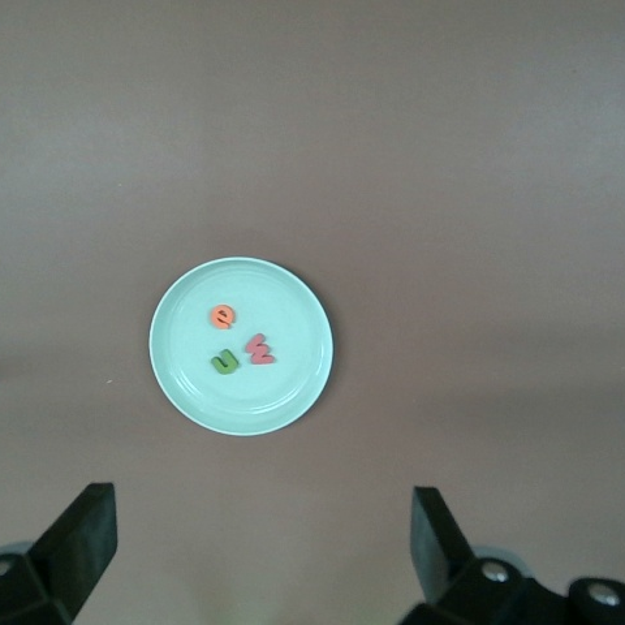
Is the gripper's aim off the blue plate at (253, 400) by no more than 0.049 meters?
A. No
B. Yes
A.

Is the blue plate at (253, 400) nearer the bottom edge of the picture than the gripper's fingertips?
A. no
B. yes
A.

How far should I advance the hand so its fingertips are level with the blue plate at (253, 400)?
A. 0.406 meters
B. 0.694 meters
A.

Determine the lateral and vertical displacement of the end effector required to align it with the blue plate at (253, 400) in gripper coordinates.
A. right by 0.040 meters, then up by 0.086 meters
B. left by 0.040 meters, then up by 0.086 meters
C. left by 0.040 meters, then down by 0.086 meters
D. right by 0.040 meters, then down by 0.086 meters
C.

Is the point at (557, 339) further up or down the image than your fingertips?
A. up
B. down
A.

